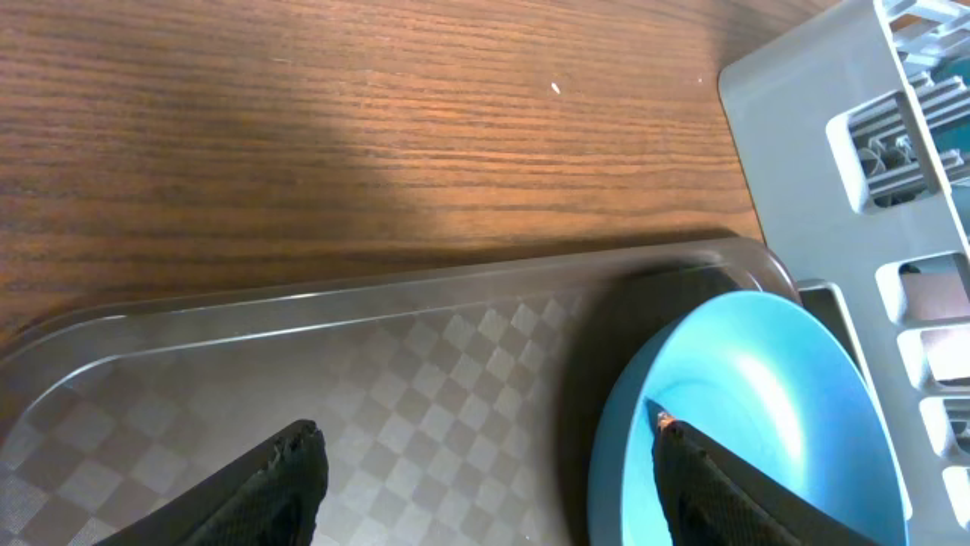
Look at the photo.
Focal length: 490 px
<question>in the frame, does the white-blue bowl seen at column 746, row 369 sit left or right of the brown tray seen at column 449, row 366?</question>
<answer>right</answer>
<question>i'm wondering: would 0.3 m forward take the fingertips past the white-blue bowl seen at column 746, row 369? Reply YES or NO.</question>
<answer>YES</answer>
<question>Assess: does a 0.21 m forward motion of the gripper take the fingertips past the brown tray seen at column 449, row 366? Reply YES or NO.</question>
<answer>YES</answer>
